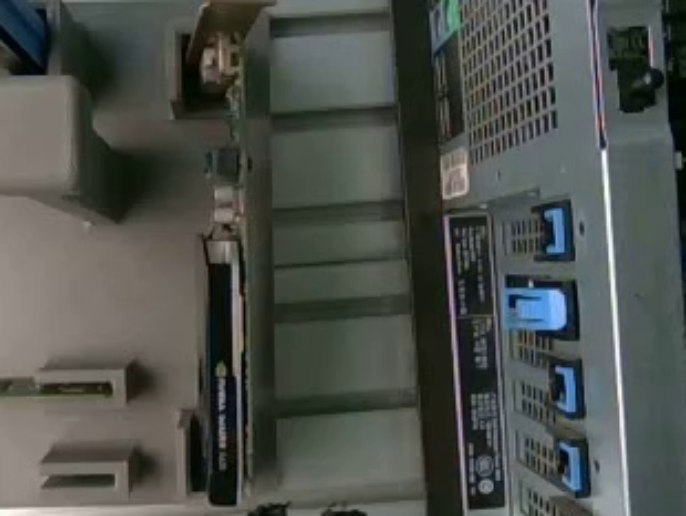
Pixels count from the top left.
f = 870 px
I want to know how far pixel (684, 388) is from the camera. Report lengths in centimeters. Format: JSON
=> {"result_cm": 20.7}
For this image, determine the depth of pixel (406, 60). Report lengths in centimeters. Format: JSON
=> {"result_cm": 35.5}
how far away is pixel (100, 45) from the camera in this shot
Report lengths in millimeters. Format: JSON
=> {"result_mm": 353}
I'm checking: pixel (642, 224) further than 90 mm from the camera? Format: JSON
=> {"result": true}
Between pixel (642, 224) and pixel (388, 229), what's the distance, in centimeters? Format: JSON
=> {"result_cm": 17.2}
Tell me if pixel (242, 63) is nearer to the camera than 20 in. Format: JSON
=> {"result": true}
